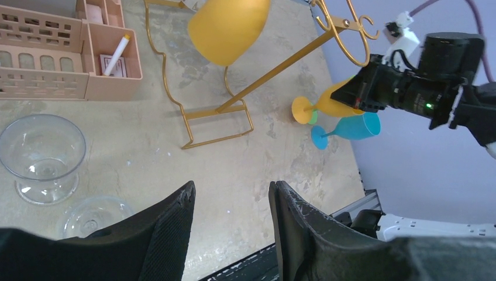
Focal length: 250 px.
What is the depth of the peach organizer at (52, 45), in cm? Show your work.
True size ≈ 11.5 cm
Edge pixels: (71, 18), (71, 99)
Size in the image = 99 - 18 = 81 px
Distance = focal length × true size / size in the image = 250 × 11.5 / 81 = 35.5 cm
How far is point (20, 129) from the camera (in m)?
0.186
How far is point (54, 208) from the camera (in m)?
0.347
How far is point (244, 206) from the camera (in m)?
0.537
